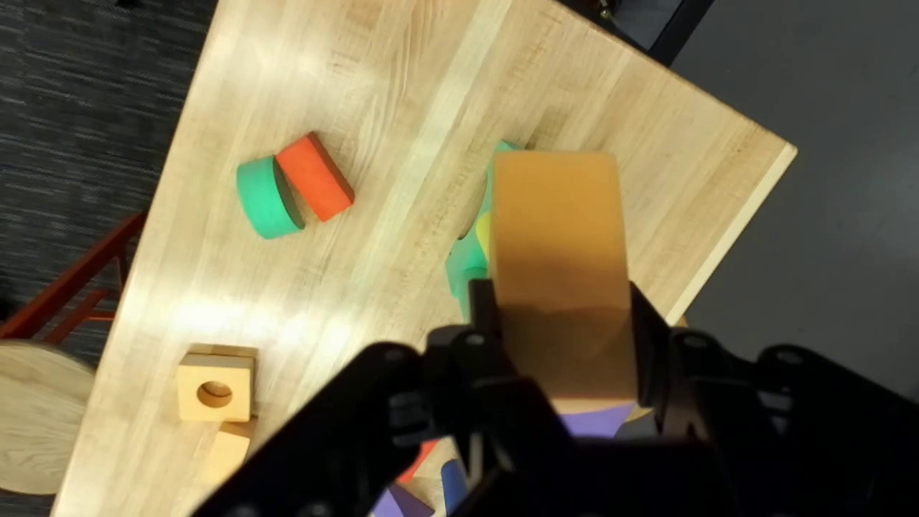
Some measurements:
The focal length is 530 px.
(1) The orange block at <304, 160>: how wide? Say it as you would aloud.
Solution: forty-three millimetres
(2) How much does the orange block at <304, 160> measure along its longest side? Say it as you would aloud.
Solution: seventy-four millimetres
